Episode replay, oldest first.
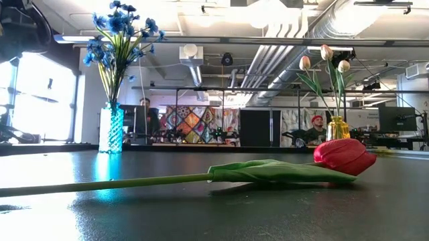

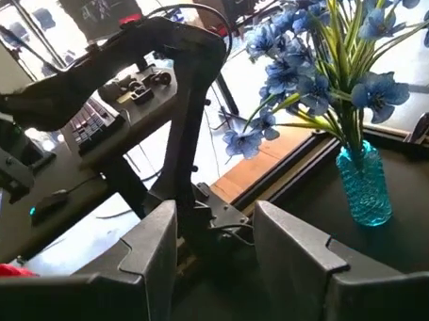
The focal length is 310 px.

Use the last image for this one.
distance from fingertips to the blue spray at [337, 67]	9.2 inches
